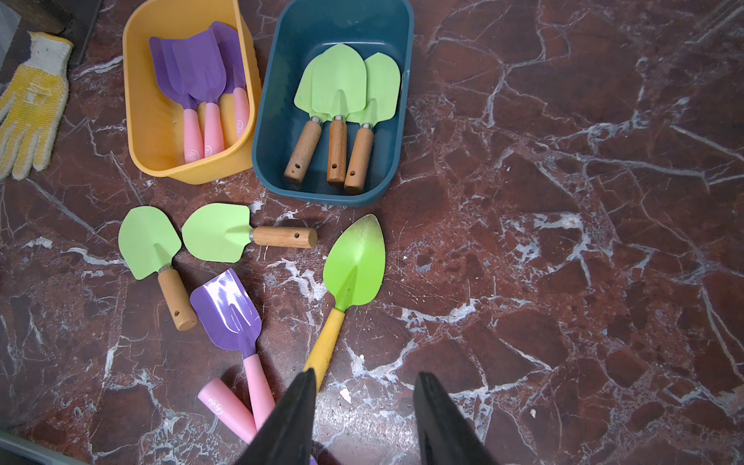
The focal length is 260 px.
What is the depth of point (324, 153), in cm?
34.6
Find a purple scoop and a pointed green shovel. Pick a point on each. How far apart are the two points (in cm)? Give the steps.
Purple scoop: pixel (223, 305), depth ≈ 32.1 cm
Pointed green shovel: pixel (355, 264), depth ≈ 32.1 cm
Offset in the image plane ≈ 16.9 cm
Depth offset = 32.1 - 32.1 = 0.0 cm
Distance = √(offset in the image plane² + depth offset²) = √(16.9² + 0.0²) = 16.9 cm
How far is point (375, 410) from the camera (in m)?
0.294
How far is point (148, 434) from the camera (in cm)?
32.3
